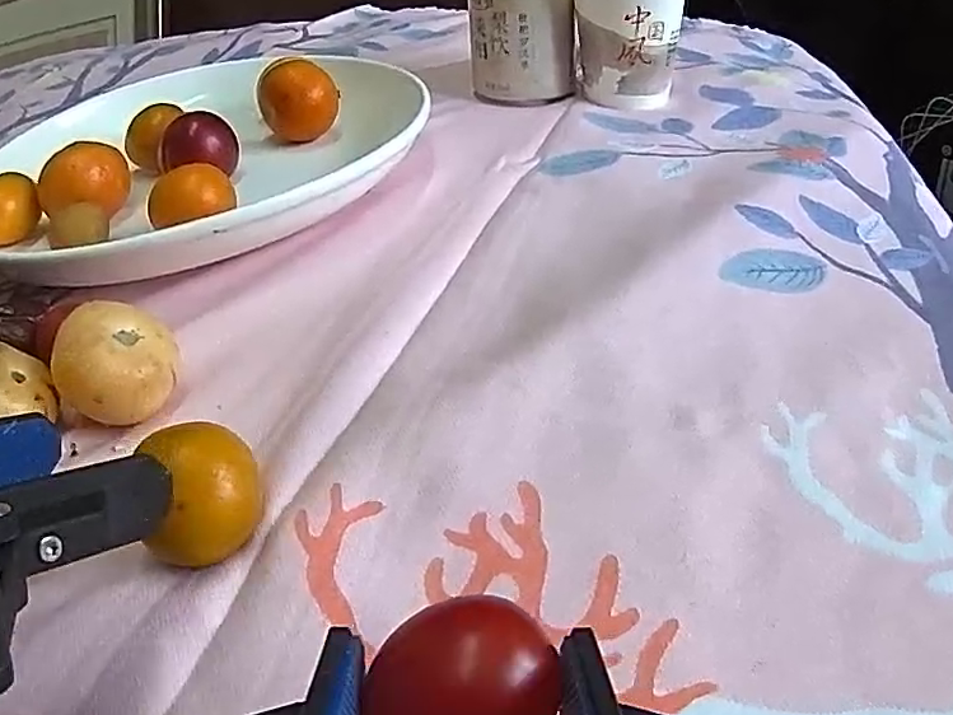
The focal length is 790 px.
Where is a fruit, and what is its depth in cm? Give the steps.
Pixel: (218, 490)
Opposite edges: (196, 423), (208, 565)
Span in the image = sqrt((208 - 196)^2 + (565 - 423)^2) = 143 px
True span ≈ 3.6 cm
Distance from the camera = focal length * true span / span in the image = 790 * 3.6 / 143 = 19.9 cm
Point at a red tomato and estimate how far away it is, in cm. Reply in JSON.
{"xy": [466, 686], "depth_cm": 10.8}
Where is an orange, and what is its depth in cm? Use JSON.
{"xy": [297, 94], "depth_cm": 37.1}
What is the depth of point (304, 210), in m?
0.29
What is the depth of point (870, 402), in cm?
21.9
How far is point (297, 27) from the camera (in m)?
0.60
